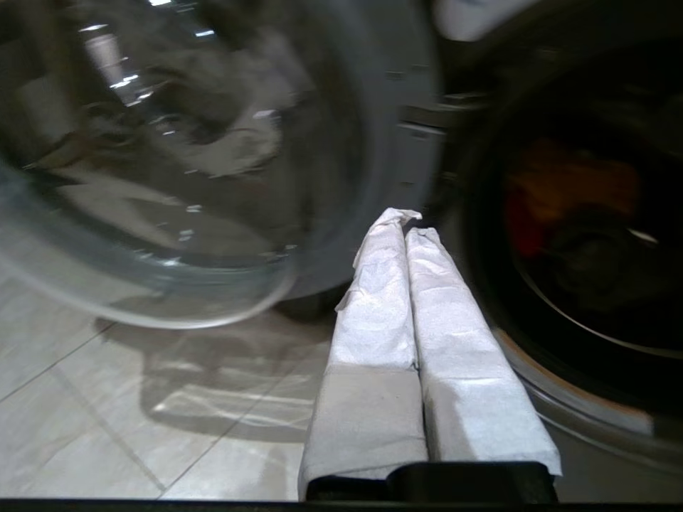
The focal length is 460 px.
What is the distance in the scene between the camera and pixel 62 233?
0.577 metres

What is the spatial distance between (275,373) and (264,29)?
701 millimetres

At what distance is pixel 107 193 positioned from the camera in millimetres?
553

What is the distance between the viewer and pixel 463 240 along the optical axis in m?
0.604

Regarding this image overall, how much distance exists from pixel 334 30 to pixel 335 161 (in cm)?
13.0

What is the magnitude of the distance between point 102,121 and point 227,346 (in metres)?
0.582

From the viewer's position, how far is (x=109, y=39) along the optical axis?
0.427 metres

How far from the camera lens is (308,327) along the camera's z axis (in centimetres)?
100.7

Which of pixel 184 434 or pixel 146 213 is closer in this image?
pixel 146 213

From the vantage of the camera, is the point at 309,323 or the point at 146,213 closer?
the point at 146,213

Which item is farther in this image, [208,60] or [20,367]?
[20,367]

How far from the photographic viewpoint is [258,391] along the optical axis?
3.006 ft

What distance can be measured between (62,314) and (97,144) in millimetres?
630

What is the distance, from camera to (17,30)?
0.429 meters

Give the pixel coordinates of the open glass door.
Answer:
(118, 178)

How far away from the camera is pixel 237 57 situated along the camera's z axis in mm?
414

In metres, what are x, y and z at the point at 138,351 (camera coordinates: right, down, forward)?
(-0.403, 0.190, 0.951)

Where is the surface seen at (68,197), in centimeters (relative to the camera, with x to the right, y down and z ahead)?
(-31.9, -6.9, 56.3)
